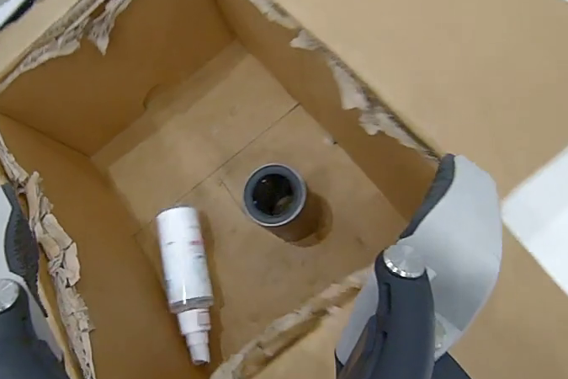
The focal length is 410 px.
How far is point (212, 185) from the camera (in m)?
0.415
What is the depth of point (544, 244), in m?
0.303
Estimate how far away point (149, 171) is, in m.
0.444
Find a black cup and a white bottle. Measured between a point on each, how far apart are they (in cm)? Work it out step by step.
Black cup: pixel (271, 197), depth ≈ 34.1 cm
White bottle: pixel (182, 259), depth ≈ 36.5 cm
Gap in the image plane ≈ 9.7 cm
Depth gap = 36.5 − 34.1 = 2.4 cm
Distance = √(gap in the image plane² + depth gap²) = √(9.7² + 2.4²) = 10.0 cm
